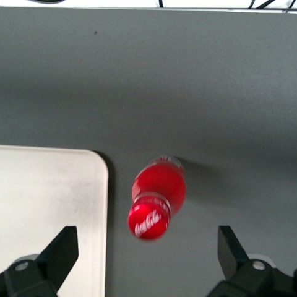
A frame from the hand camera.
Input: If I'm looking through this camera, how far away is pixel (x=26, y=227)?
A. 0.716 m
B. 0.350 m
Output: B.
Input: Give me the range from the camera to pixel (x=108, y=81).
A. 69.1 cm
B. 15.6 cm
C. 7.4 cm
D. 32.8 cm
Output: D.
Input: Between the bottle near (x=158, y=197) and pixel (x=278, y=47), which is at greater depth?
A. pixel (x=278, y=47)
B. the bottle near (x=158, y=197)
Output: A.
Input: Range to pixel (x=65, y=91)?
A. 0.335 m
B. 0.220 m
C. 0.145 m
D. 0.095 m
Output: A.
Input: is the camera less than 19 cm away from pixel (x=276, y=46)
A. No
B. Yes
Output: A.
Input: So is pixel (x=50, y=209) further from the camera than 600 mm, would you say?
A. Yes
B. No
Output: B.
